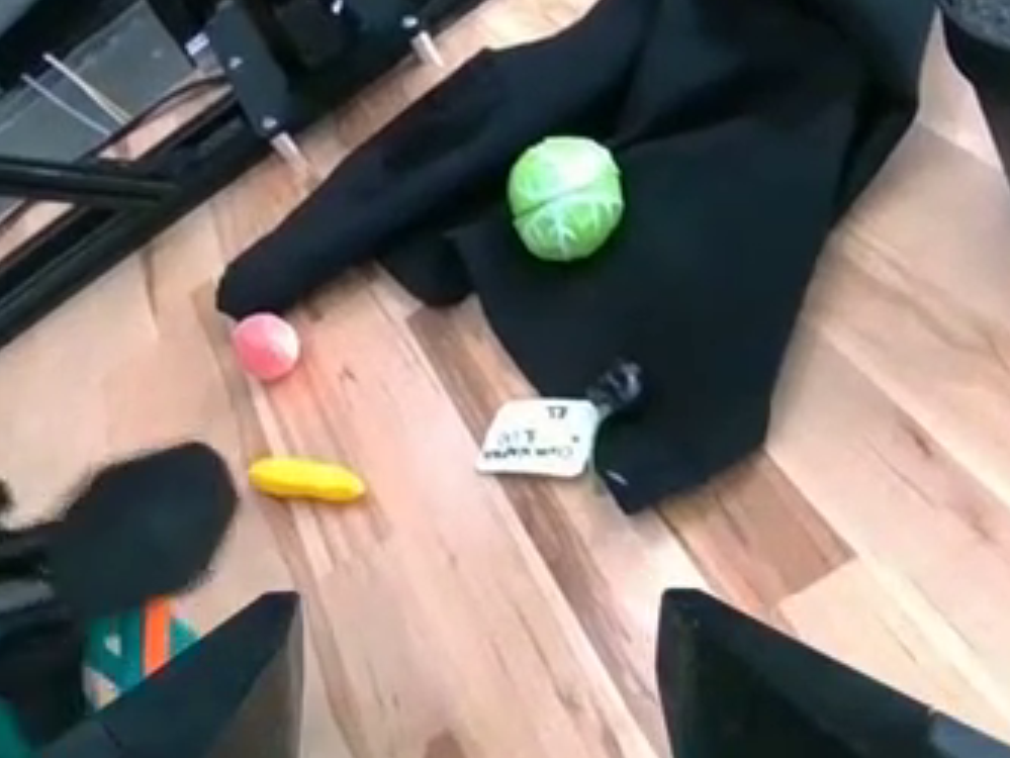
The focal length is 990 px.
- In a horizontally flipped copy of this image, which side of the pink ball seen at (265,335) would the lime-green ball seen at (568,189) be on, right or left?
- left
- With y growing downward, would a filter keeping objects whose y is greater than the y of the lime-green ball seen at (568,189) keep the pink ball seen at (265,335)?
- yes
- From the viewpoint of someone standing in front of the camera but facing toward the lens, on which side, right or left, does the pink ball seen at (265,335) sit relative to the lime-green ball seen at (568,189)?
- right
